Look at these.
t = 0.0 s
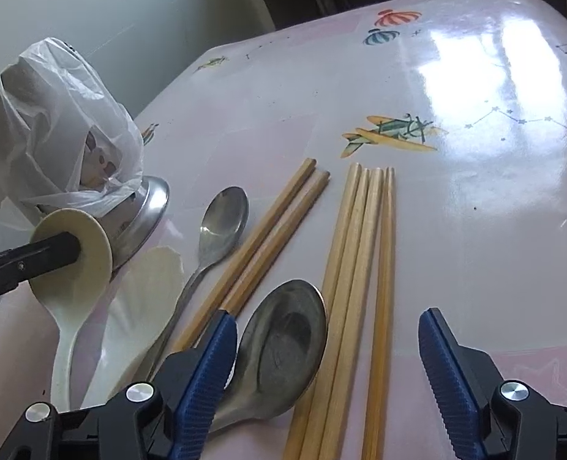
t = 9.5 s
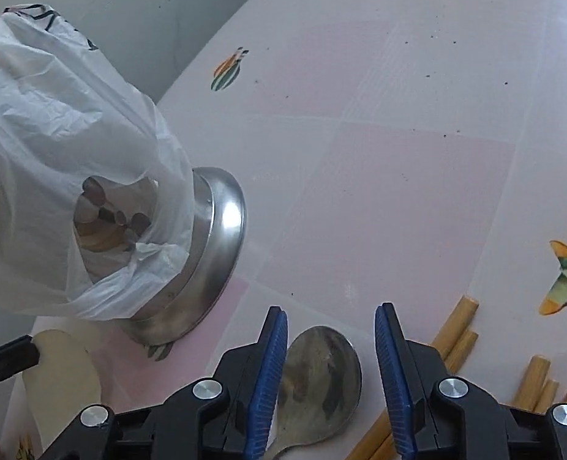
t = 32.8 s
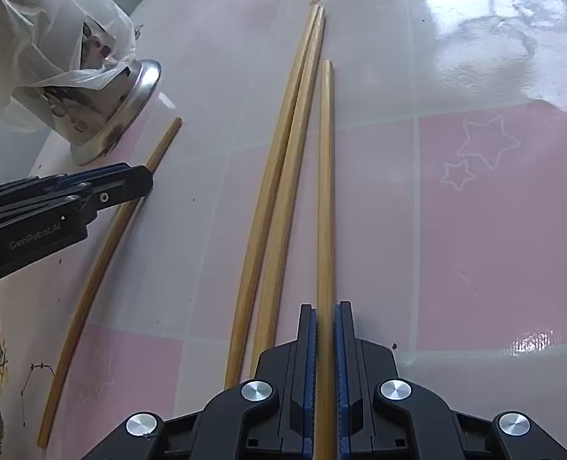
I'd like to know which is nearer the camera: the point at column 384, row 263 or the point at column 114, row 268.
The point at column 384, row 263
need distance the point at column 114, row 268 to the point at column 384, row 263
15.8 centimeters
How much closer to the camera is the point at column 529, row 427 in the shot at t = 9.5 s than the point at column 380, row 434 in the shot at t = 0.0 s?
5.0 centimeters
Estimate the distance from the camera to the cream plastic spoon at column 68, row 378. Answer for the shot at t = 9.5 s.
20.3 centimeters
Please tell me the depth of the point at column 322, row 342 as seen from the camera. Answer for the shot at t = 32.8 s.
12.3 centimeters
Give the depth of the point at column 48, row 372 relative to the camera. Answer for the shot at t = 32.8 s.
20.7 centimeters
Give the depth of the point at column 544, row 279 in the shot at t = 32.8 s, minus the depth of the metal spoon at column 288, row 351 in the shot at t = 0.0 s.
-3.4 centimeters
